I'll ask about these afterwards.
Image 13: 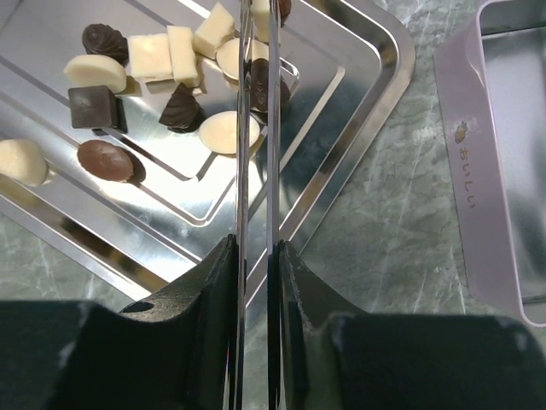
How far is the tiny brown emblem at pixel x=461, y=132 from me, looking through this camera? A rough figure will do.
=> Approximately 22 centimetres.
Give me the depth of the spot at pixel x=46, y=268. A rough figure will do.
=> Roughly 24 centimetres from the viewpoint.
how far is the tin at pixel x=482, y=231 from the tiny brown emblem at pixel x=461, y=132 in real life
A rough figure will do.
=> About 7 centimetres apart.
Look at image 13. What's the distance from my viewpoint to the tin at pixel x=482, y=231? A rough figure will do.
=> 21 centimetres.
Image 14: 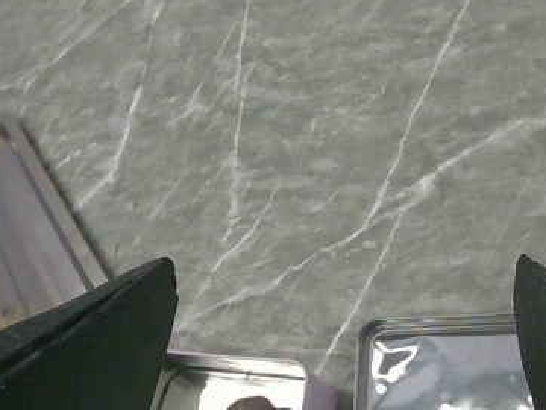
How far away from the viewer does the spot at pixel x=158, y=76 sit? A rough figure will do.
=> Around 56 centimetres.
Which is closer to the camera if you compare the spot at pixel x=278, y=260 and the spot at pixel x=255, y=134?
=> The spot at pixel x=278, y=260, by the look of it.
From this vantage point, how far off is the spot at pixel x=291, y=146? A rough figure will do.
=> Estimated at 45 centimetres.
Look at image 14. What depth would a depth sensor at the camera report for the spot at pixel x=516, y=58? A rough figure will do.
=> About 41 centimetres from the camera.
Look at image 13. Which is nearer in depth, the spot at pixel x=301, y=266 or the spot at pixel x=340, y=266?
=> The spot at pixel x=301, y=266 is the nearer one.
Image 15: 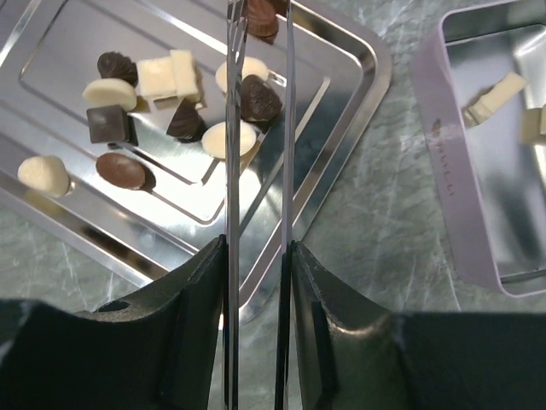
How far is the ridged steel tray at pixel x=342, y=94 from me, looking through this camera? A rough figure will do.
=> The depth is 26 centimetres.
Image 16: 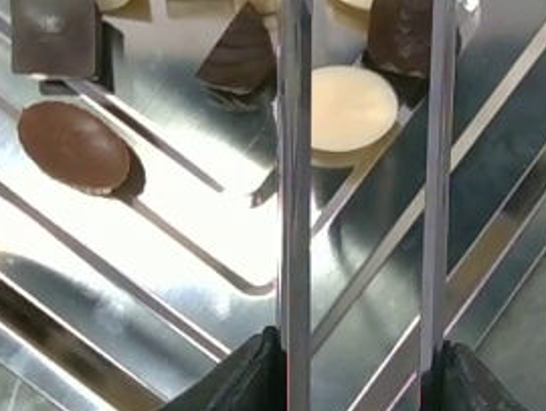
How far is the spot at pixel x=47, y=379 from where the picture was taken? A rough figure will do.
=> It's about 27 centimetres away.
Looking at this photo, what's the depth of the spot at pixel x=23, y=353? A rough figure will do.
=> Depth: 27 centimetres.
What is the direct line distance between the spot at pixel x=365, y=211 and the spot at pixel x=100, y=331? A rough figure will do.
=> About 10 centimetres.
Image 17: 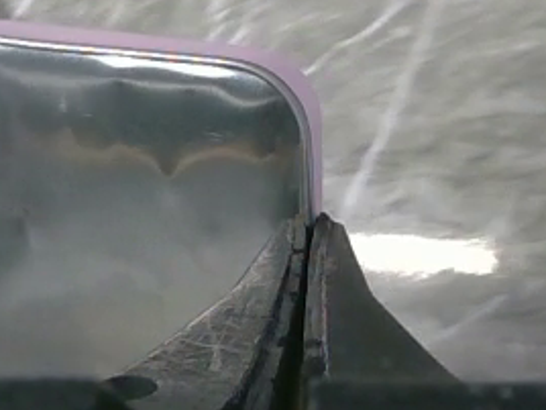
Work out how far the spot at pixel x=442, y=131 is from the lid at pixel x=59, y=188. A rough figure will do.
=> About 23 centimetres.
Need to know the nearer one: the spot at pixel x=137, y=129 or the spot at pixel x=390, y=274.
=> The spot at pixel x=137, y=129 is nearer the lens.
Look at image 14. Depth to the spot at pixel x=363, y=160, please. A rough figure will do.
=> It's about 42 centimetres away.
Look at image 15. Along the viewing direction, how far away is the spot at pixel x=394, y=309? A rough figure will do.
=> The spot at pixel x=394, y=309 sits about 26 centimetres away.
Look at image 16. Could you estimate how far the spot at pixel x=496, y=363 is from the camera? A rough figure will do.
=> Roughly 26 centimetres.
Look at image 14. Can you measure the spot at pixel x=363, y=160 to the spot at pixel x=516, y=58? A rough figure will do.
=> Roughly 13 centimetres in a straight line.
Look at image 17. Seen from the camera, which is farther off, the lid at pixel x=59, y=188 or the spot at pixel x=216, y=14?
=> It's the spot at pixel x=216, y=14.
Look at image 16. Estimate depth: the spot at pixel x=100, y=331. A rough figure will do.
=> Depth: 27 centimetres.
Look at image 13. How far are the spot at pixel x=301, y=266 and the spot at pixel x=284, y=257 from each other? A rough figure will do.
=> Around 1 centimetre.
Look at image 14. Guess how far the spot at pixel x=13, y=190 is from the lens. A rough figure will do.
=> Around 55 centimetres.
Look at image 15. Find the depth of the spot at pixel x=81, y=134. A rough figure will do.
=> 27 centimetres.
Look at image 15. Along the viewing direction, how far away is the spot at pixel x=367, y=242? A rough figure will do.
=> Maybe 26 centimetres.
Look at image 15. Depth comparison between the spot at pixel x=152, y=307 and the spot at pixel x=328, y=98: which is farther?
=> The spot at pixel x=328, y=98 is the farther one.
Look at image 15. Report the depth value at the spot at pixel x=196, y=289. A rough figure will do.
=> Roughly 9 centimetres.
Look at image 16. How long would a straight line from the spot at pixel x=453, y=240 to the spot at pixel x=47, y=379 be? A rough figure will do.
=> It's about 14 centimetres.
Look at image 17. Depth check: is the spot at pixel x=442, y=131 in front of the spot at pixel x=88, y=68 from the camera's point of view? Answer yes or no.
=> No.
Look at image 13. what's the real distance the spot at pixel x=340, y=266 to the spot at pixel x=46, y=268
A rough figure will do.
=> Looks like 21 centimetres.
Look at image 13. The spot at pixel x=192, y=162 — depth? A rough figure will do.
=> It's about 24 centimetres away.
